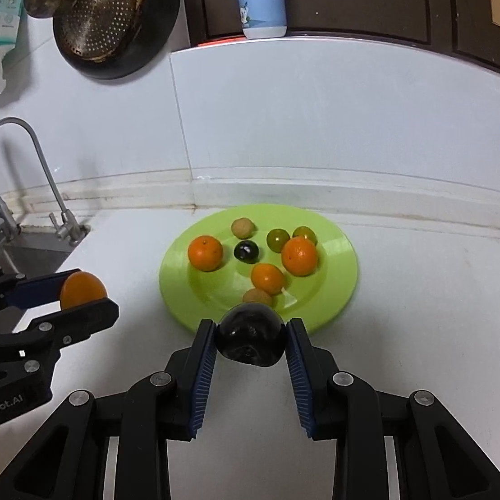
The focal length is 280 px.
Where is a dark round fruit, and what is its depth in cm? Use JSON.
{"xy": [250, 337], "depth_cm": 10.4}
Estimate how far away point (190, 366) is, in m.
0.08
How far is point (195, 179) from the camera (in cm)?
41.8
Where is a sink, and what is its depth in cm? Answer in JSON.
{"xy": [21, 253], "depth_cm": 43.1}
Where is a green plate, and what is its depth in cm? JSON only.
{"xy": [337, 289], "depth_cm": 26.0}
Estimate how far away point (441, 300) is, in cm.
24.9
